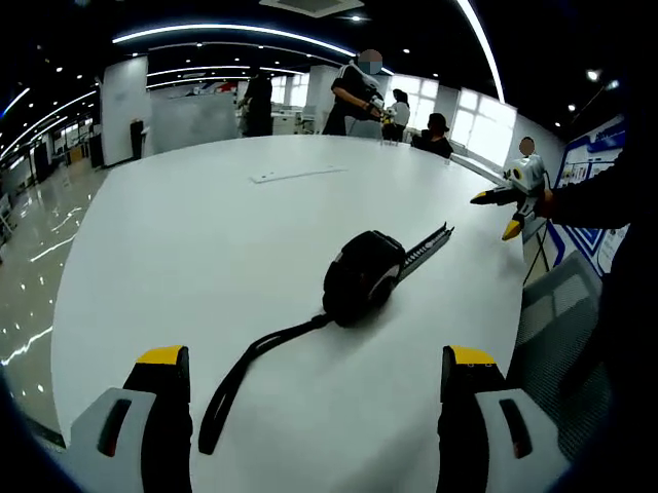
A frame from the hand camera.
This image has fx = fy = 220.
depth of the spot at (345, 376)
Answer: 6.5in.
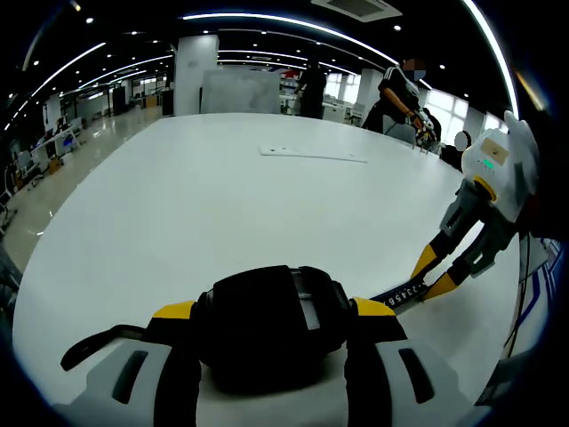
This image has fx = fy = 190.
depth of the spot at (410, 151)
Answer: 33.9in.
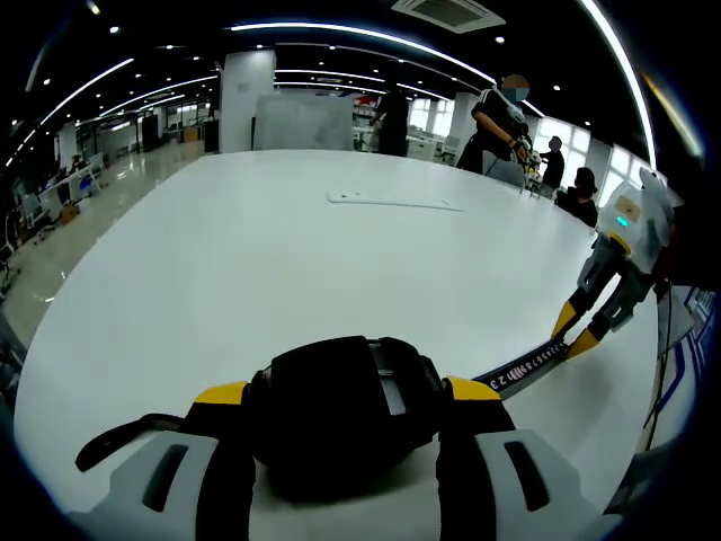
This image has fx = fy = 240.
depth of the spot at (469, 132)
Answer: 173.7in.
